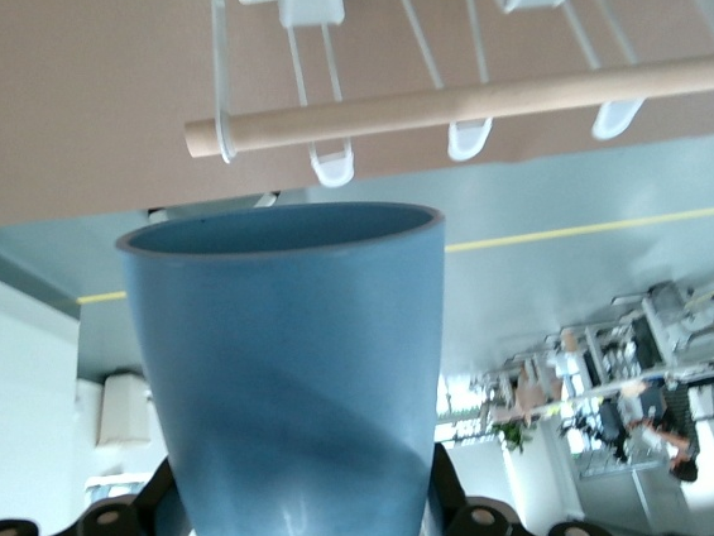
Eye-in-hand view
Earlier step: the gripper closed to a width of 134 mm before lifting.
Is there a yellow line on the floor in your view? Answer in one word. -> Yes
Which one is more distant from the lens: point (554, 204) or point (185, 27)? -> Point (554, 204).
Judge whether point (178, 472) lies more than 30 centimeters away from the camera. (Y/N) -> N.
When you look at this photo, can you tell me which of the two, the light-blue cup at (288, 345) or point (353, 133), is positioned farther away from the camera that took it? -> Point (353, 133).
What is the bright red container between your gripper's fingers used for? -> It's blue, not red; its use isn't clear.
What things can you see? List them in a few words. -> Blue cup, wooden rod, white hooks or loops, floor with yellow line, plant, person, black gripper parts
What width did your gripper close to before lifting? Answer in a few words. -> 134 mm
